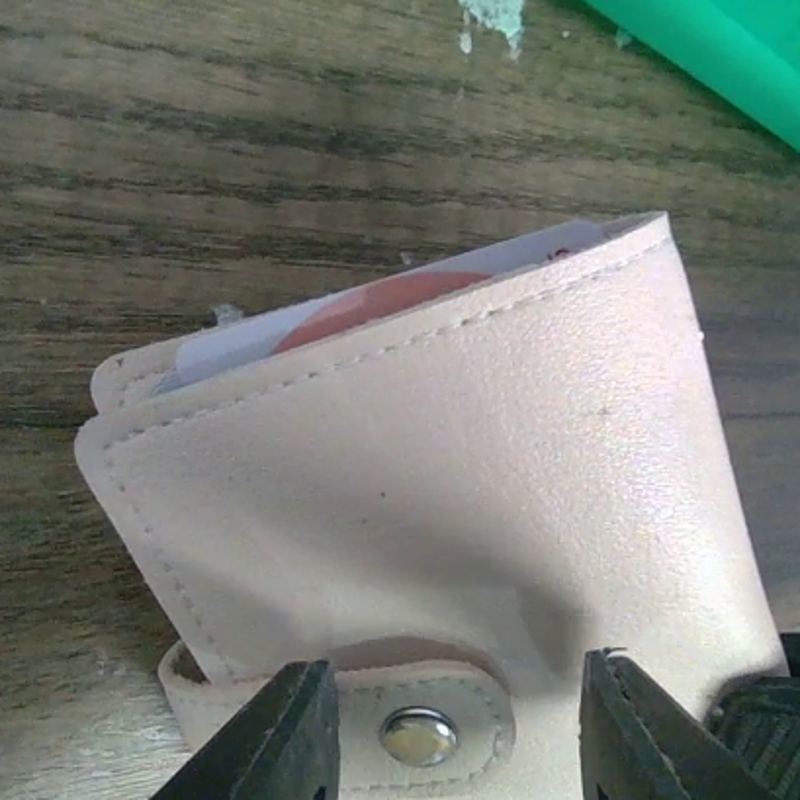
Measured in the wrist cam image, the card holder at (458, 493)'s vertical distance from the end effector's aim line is 26 mm up.
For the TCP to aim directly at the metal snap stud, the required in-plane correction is 5 mm left and 4 mm down.
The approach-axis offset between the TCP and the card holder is 8 mm.
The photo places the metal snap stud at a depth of 96 mm.
